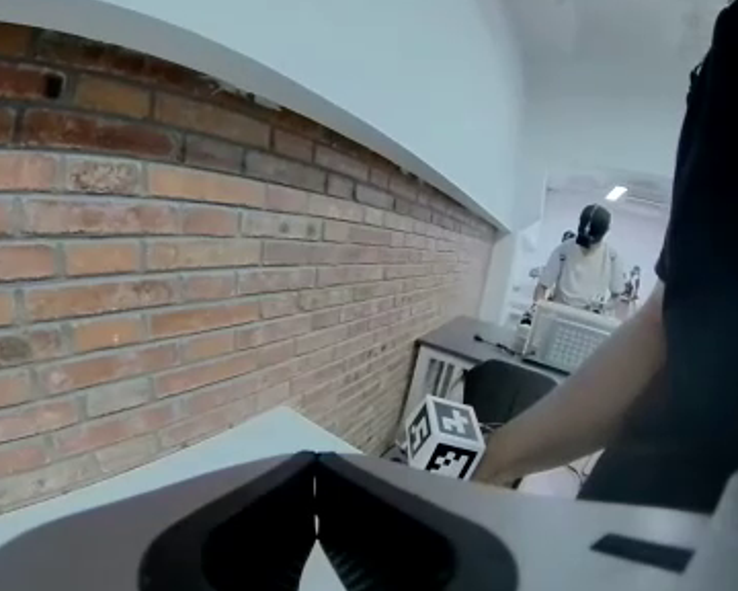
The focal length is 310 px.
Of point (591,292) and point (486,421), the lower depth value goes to point (486,421).
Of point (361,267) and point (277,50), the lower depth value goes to point (277,50).
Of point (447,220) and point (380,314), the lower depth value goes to point (380,314).
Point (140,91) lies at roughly 0.324 meters from the camera.
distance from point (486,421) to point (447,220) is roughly 0.969 meters
